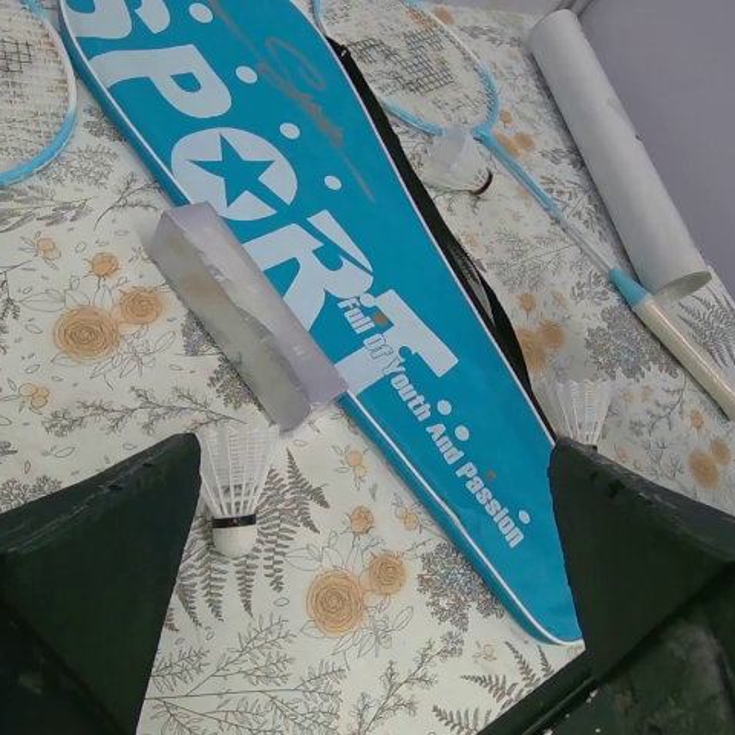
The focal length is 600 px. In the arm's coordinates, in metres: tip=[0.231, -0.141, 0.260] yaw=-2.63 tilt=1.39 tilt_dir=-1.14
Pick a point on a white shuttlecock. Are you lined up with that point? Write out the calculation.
White shuttlecock: pixel (238, 452)
Going straight down, the gripper lands at: (200, 592)
Offset right in the image ≈ 0.003 m
Offset up in the image ≈ 0.071 m
Image right, in the arm's axes = (cos(yaw), sin(yaw)) = (cos(-2.63), sin(-2.63)) = (-0.872, -0.490)
Image up, in the arm's axes = (-sin(yaw), cos(yaw)) = (0.490, -0.872)
Move = offset right × image right + offset up × image up = 0.003 × (-0.872, -0.490) + 0.071 × (0.490, -0.872) = (0.032, -0.063) m
Goal = tip + move = (0.231, -0.141) + (0.032, -0.063) = (0.263, -0.204) m
Distance to move = √(0.032² + (-0.063)²) = 0.071 m
Lined up (within 0.02 m)? 0.071 ≥ 0.02, so no
